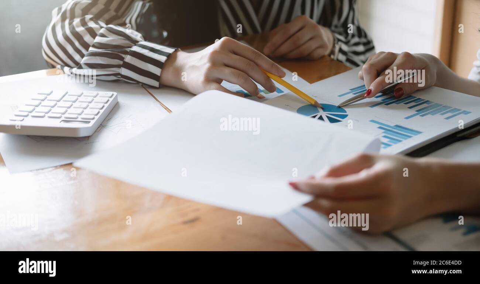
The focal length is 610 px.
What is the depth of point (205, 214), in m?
0.649
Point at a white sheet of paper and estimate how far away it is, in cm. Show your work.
Location: (230, 155)
Opposite edges: (76, 162), (379, 146)
Apparent size = sqrt((379 - 76)^2 + (162 - 146)^2) = 303 px
True size ≈ 32.0 cm
Distance from the camera = focal length * true size / apparent size = 610 * 32.0 / 303 = 64.4 cm
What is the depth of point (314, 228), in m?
0.619
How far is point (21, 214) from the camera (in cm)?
64.8
